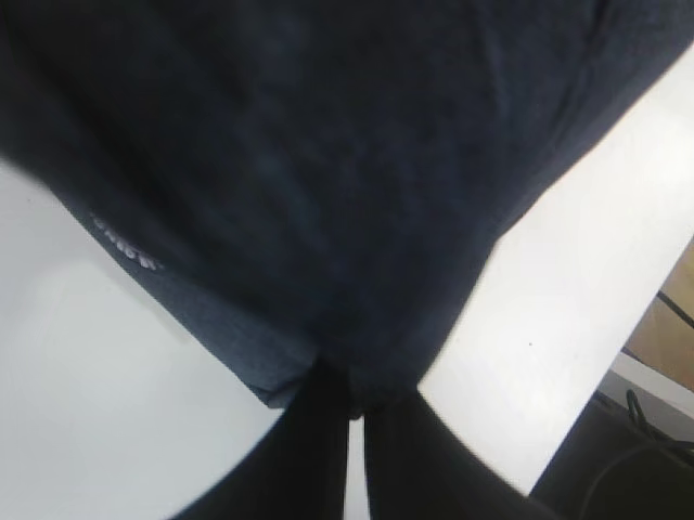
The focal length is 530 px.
Of point x=59, y=248 and point x=496, y=444, which has the smaller depth?
Answer: Point x=59, y=248.
From this vantage point, how far off is point x=684, y=57, in inches?
Answer: 11.0 in.
Measure how far point x=121, y=288 and point x=684, y=57 are from each other. (Unit: inches)
Answer: 11.7 in.
Which lies at the greater depth: point x=136, y=504 or point x=665, y=211?
Answer: Point x=665, y=211.
